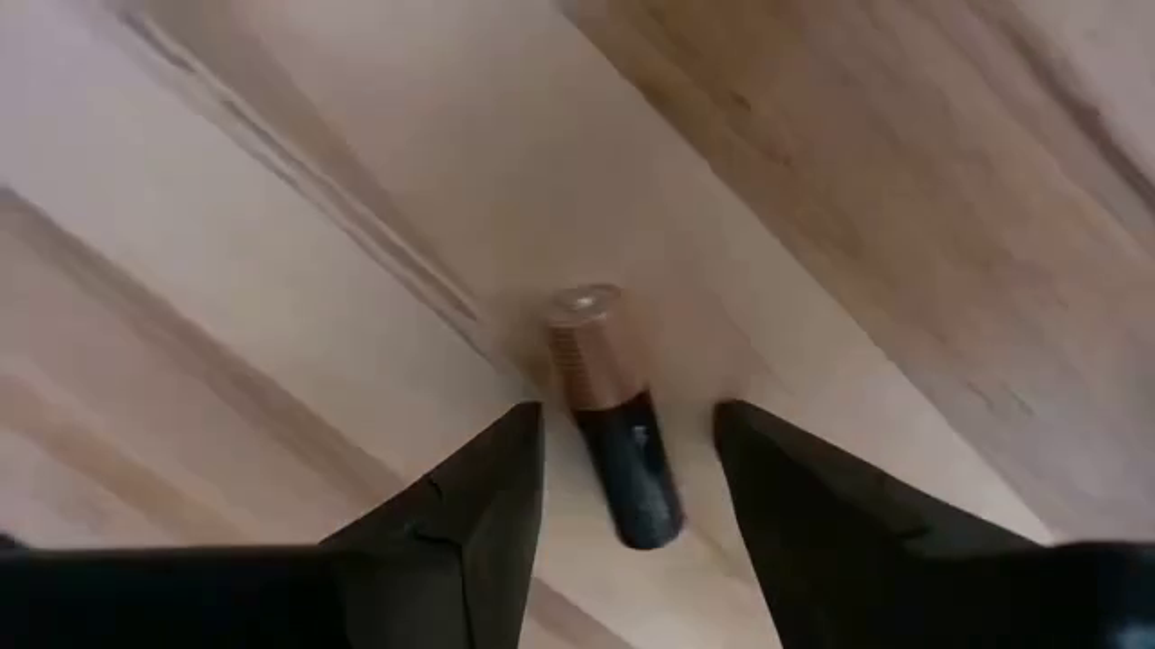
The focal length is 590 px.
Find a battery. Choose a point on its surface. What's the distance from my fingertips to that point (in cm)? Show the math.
Where the fingertips would meet: at (645, 425), depth ≈ 10.9 cm
Battery: at (612, 438), depth ≈ 10.5 cm
Ahead = object depth − fingertip depth = 10.5 − 10.9 = -0.4 cm
Right of the fingertips ≈ -0.6 cm
Down from the fingertips ≈ 0.2 cm
Total distance = √(ahead² + right² + down²) = √((-0.4)² + (-0.6)² + 0.2²) = 0.7 cm
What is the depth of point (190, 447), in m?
0.128
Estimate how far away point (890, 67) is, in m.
0.081
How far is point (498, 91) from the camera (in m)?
0.087
